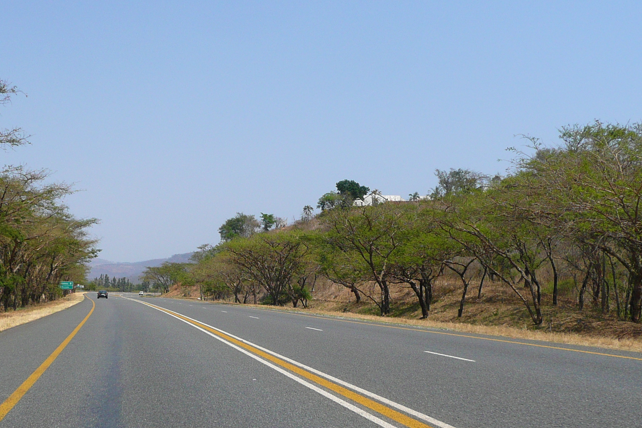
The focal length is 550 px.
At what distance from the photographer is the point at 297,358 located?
1066 cm

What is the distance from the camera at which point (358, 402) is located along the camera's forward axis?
657cm

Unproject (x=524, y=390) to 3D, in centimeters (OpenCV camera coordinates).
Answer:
(265, 233, 748)

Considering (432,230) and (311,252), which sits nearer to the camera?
(432,230)

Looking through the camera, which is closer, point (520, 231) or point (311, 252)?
point (520, 231)

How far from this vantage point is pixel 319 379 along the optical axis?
26.7 feet

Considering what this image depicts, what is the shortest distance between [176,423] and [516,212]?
24.2m

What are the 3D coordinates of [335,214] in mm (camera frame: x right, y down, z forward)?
(1178, 81, 48743)

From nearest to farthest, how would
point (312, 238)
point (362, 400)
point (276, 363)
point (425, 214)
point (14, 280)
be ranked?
point (362, 400) < point (276, 363) < point (14, 280) < point (425, 214) < point (312, 238)

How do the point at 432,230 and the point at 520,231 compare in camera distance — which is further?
the point at 432,230

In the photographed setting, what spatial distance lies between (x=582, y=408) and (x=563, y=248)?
123ft

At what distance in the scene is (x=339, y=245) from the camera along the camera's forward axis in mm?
49726

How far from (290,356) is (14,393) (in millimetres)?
5434

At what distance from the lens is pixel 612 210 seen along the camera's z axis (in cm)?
2058

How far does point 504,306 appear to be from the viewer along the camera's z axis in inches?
1718

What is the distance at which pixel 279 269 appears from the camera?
6374 centimetres

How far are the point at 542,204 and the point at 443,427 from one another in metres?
20.5

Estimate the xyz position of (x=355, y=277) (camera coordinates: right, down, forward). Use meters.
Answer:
(3.04, 5.91, 51.31)

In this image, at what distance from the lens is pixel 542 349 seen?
43.6 feet

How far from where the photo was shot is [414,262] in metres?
40.5

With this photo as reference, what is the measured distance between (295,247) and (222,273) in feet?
69.2

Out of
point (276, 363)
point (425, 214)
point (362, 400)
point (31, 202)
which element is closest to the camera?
point (362, 400)

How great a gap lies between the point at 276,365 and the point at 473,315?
36.5 m
